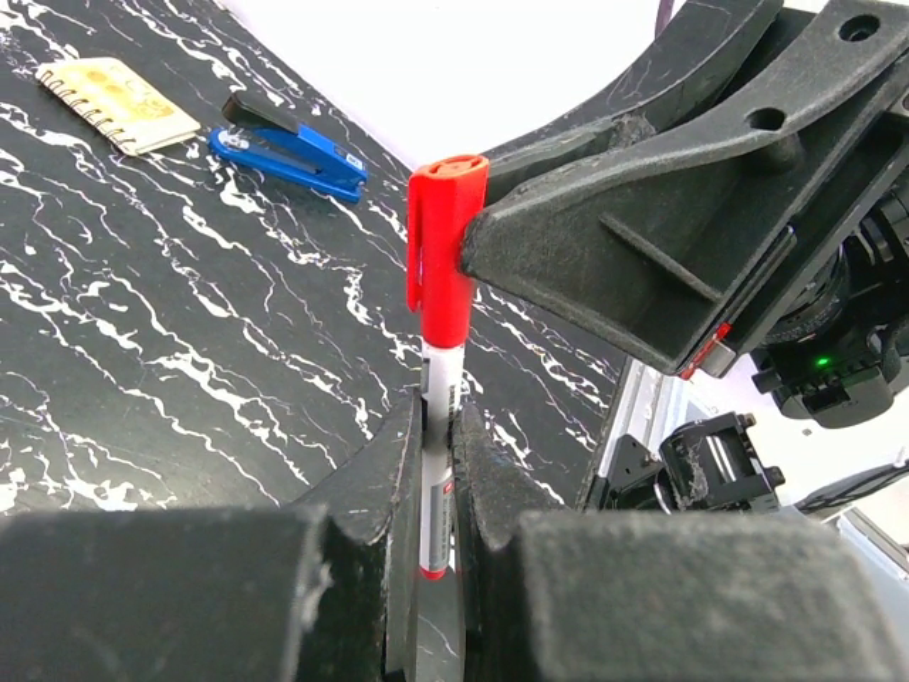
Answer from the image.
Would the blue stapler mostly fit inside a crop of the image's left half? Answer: yes
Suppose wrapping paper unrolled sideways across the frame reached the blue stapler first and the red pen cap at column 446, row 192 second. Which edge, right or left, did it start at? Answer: left
